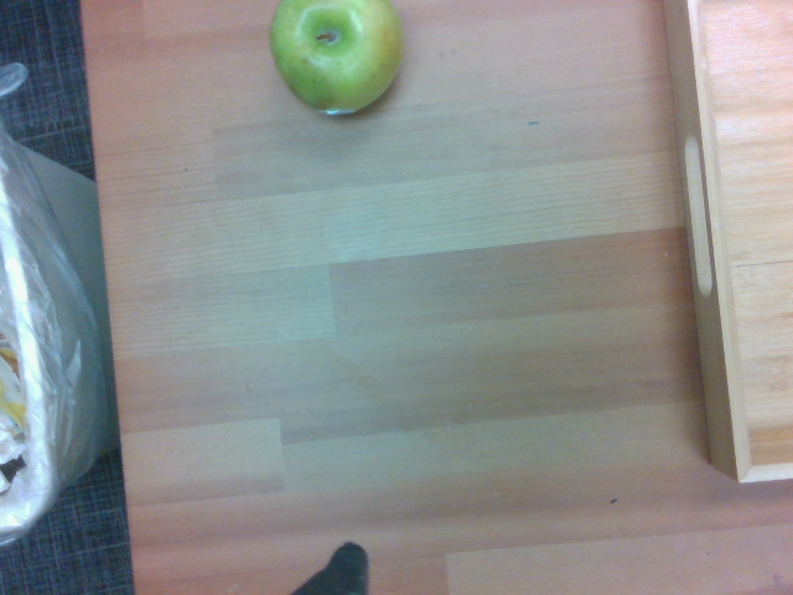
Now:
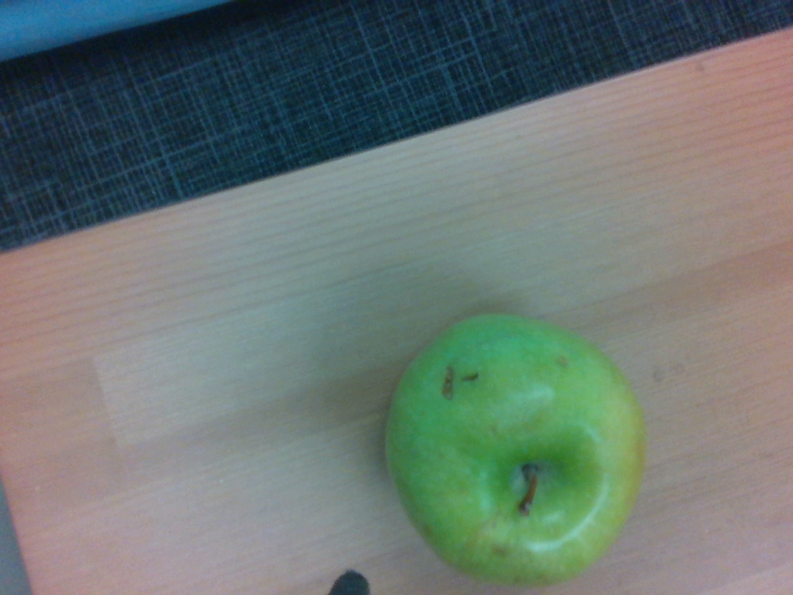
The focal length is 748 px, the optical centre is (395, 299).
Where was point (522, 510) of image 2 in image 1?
[317, 42]
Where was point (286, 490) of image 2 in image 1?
[224, 55]
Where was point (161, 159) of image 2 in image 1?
hidden
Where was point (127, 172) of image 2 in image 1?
hidden
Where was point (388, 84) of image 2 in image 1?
out of view
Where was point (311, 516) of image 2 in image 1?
[234, 71]
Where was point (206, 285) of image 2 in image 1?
out of view
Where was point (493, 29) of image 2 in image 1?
out of view
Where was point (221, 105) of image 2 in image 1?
out of view
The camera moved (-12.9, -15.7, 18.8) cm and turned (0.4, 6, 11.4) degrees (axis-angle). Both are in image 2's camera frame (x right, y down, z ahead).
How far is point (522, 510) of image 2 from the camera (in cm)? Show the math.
Same point in image 1: (317, 42)
Lens distortion: small
With the camera's turn undone = (317, 42) rotated by (-0.4, -6, -11.4) degrees = (187, 71)
Shift in y = 71 - 510 = -439 px
Pixels from centre = 71 - 299 = -228 px
Depth = (focal length * move down - pixels from centre * move ahead) / shift = (748 * (-15.7) - (-228) * 18.8) / (-439) = (-11743.6 - (-4286.4)) / (-439) = -7457.2 / (-439) = 17.0 cm
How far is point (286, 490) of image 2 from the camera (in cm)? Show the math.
Same point in image 1: (224, 55)
Lens distortion: small
With the camera's turn undone = (224, 55) rotated by (-0.4, -6, -11.4) degrees = (94, 100)
Shift in y = 100 - 490 = -390 px
Pixels from centre = 100 - 299 = -199 px
Depth = (focal length * move down - pixels from centre * move ahead) / shift = (748 * (-15.7) - (-199) * 18.8) / (-390) = (-11743.6 - (-3741.2)) / (-390) = -8002.4 / (-390) = 20.5 cm
